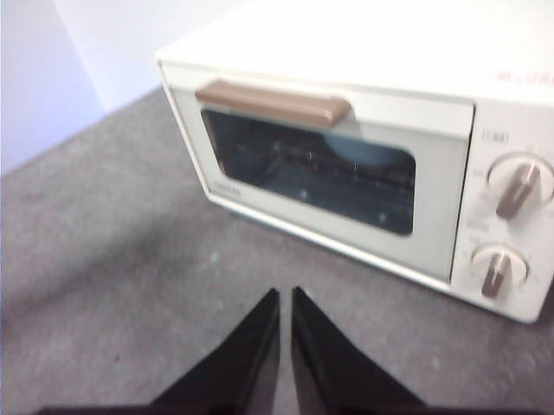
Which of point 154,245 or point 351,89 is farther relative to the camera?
point 154,245

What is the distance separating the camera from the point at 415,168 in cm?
27.8

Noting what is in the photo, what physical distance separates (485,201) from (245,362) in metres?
0.227

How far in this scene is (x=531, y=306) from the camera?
0.943ft

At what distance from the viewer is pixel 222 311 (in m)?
0.387

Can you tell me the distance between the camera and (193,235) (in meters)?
0.481

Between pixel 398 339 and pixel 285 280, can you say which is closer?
pixel 398 339

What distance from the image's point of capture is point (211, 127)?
0.393m

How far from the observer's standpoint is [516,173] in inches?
8.91

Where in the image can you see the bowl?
[363,155]

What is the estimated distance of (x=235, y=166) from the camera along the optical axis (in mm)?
430

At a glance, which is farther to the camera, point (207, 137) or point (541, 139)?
point (207, 137)

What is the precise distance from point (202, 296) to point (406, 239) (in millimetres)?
214

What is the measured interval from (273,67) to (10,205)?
1.736ft

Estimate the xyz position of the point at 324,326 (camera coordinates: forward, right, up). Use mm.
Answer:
(94, 10, -29)

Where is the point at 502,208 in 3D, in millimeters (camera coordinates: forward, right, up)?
(232, 129, -1)

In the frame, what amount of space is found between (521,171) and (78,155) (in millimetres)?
700

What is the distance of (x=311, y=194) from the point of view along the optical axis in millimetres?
393
